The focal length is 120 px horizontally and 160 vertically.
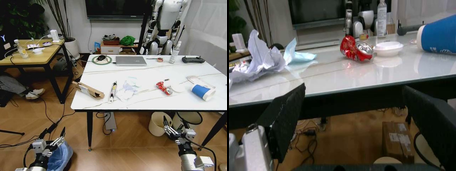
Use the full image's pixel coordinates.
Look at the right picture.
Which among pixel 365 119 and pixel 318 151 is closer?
pixel 318 151

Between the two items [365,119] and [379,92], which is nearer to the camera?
[379,92]

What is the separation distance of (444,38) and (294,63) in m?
0.44

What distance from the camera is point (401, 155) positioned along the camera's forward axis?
30.90 inches

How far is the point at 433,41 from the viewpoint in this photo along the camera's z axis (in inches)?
12.39

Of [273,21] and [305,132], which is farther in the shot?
[273,21]

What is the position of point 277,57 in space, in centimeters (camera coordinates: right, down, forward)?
(-17.8, -6.0, 31.3)

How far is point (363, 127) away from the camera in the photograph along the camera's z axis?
1359mm

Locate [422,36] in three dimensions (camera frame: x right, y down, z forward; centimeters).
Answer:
(23.9, -11.1, 34.0)

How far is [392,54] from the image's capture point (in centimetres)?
34.6

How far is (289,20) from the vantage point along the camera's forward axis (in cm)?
238.1

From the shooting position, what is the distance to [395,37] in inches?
28.19

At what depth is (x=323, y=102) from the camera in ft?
0.70

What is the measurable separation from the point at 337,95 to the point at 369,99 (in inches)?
2.36

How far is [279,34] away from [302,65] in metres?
2.54

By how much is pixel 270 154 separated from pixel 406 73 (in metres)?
0.24

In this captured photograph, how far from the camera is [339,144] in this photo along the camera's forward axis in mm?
1194
